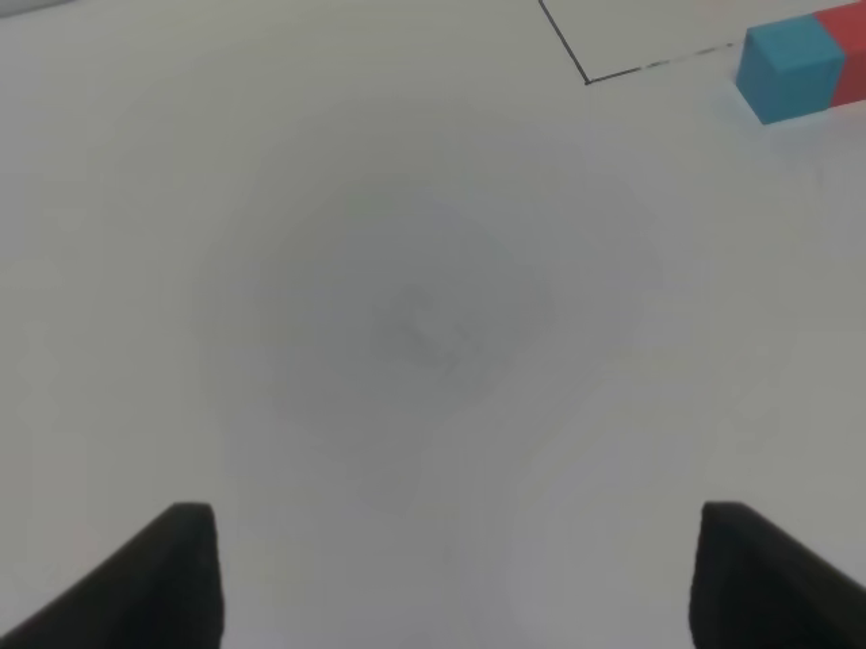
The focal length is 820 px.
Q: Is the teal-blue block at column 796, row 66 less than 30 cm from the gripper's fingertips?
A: no
